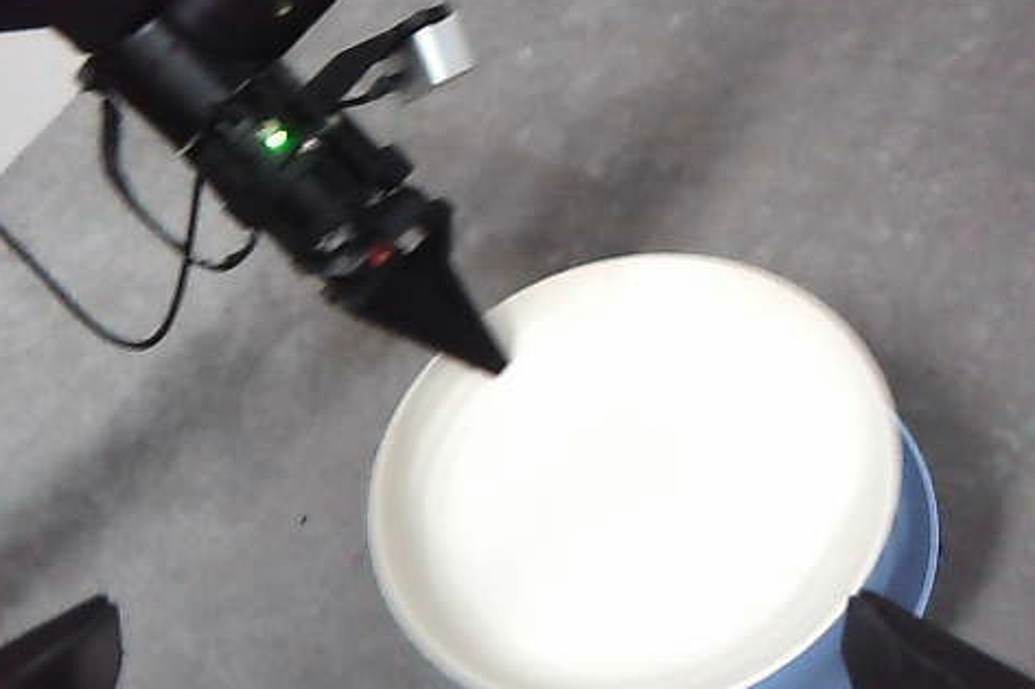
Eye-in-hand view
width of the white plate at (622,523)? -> Close to 196 millimetres.
